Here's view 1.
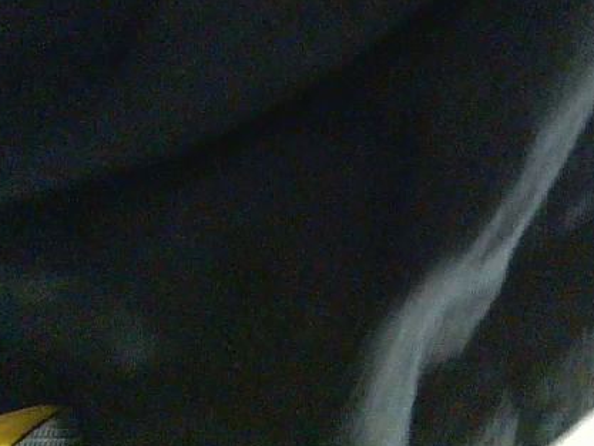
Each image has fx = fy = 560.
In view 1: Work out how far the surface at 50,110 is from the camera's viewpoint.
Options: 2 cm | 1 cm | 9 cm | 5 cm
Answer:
9 cm
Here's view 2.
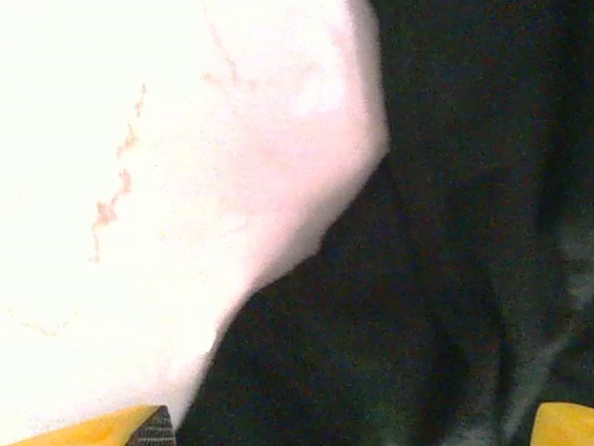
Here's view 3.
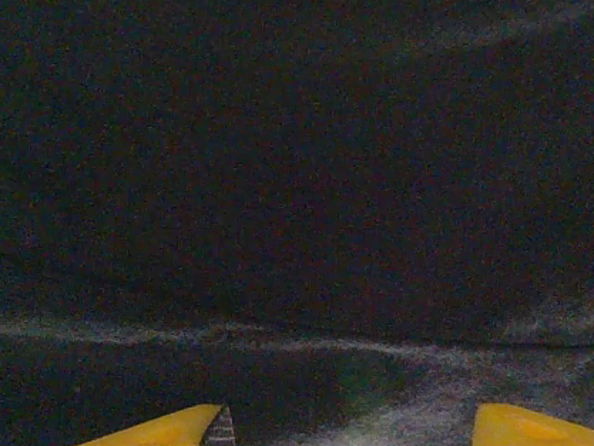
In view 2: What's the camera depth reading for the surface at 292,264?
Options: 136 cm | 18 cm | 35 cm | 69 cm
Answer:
18 cm
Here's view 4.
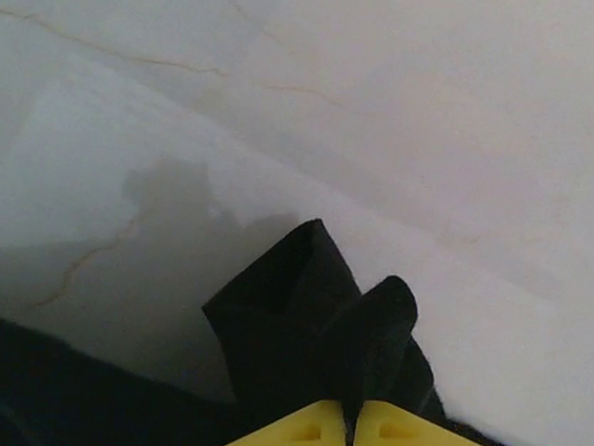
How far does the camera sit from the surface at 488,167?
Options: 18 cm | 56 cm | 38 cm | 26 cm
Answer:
26 cm
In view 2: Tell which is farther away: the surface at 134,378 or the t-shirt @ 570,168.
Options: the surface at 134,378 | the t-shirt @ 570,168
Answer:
the surface at 134,378
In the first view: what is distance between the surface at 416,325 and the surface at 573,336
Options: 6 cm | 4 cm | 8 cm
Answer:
4 cm
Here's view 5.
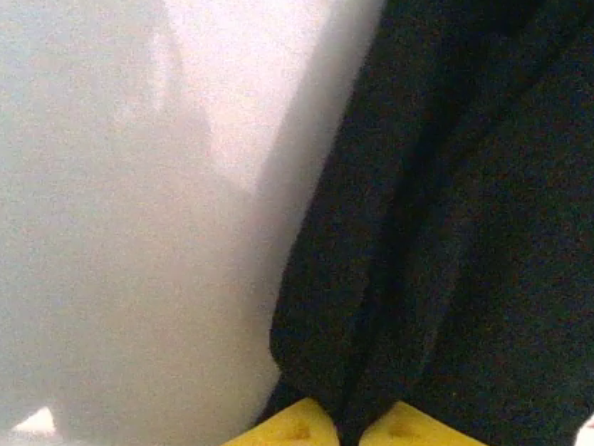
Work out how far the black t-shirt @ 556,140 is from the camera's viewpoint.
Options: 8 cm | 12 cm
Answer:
8 cm
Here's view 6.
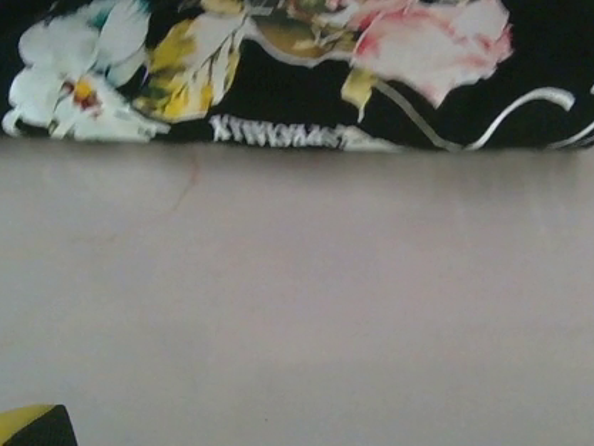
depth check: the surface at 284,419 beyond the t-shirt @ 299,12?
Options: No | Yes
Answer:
No
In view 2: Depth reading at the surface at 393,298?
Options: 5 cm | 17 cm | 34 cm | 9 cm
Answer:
17 cm
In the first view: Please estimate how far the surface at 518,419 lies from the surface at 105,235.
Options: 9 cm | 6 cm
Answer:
9 cm
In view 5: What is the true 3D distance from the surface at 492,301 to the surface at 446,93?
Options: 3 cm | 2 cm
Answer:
3 cm
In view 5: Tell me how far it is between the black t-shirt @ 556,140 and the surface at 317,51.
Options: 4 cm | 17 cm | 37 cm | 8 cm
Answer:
4 cm
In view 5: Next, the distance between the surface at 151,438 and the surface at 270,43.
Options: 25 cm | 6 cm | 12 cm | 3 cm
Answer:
6 cm
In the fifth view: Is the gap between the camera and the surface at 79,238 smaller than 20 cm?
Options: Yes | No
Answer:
Yes
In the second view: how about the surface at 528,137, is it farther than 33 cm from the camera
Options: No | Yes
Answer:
No
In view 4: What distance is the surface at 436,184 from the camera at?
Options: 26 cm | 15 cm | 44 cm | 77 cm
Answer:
26 cm
